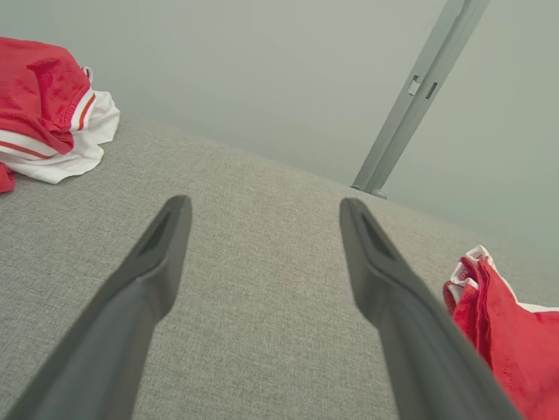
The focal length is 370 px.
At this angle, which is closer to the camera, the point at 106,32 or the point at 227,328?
the point at 227,328

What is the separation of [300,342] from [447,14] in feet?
2.226

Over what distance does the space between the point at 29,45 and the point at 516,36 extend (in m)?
0.794

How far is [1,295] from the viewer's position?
210 millimetres

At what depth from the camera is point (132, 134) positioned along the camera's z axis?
1.366 ft

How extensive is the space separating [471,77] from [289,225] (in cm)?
59.2

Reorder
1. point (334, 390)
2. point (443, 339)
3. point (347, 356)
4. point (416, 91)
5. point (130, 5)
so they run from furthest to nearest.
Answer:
point (416, 91) → point (130, 5) → point (347, 356) → point (334, 390) → point (443, 339)

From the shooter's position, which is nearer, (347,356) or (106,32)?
(347,356)

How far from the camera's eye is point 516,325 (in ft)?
0.946

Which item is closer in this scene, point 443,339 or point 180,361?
point 443,339

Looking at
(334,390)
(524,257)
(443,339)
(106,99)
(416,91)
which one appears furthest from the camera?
(416,91)

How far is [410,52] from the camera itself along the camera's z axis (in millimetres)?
708

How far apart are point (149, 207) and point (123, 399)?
266mm

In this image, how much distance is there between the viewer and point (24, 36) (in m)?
0.695

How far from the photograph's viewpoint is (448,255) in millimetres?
434

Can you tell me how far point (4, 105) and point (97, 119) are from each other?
4.42 inches

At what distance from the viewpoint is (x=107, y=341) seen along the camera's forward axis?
0.063 m

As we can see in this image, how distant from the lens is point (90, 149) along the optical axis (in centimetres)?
34.4

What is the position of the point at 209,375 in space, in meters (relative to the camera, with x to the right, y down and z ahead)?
(-0.041, 0.097, 0.220)

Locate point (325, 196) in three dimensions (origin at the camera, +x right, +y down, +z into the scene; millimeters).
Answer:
(56, -17, 456)

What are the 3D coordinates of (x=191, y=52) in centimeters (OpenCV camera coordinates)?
(-17.5, -31.4, 71.3)

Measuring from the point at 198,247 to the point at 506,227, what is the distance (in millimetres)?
863

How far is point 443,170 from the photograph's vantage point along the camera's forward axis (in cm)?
84.5
